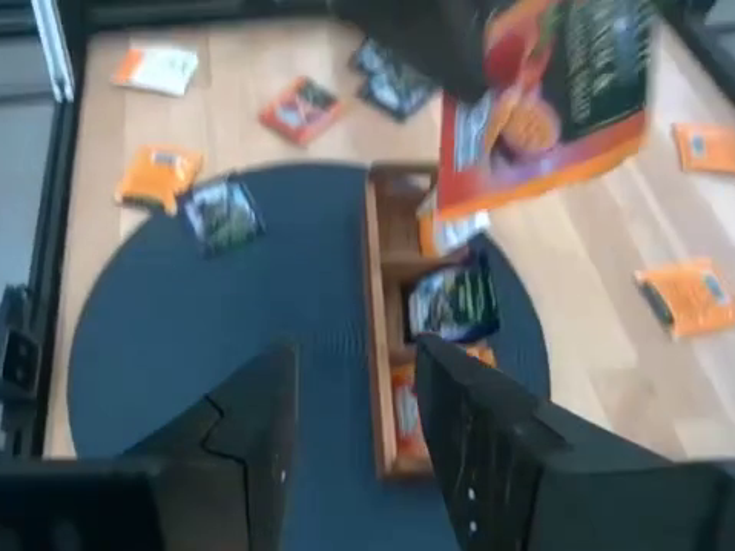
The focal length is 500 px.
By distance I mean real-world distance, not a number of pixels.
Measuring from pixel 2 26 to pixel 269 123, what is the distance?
348mm

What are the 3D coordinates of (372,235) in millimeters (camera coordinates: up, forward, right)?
(32, 400, 3)

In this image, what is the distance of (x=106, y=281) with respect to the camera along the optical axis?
1.360 feet

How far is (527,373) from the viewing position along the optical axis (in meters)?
0.411

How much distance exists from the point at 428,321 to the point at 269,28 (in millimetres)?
427

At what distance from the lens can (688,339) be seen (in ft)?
1.443

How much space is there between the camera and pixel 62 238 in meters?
0.431

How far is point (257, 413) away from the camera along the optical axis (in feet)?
0.224

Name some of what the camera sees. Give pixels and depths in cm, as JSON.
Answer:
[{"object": "tray", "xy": [399, 332], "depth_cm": 40.8}]

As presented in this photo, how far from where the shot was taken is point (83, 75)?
53.5cm

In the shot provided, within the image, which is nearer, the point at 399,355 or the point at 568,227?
the point at 399,355

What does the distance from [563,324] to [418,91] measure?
11.41 inches

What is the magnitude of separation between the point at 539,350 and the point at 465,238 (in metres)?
0.110

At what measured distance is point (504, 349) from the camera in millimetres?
420

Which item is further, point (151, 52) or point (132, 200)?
point (151, 52)

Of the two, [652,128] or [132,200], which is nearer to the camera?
[132,200]

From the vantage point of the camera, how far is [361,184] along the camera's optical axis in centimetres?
48.8

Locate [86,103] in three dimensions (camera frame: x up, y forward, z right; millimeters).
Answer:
(188, 515, -307)
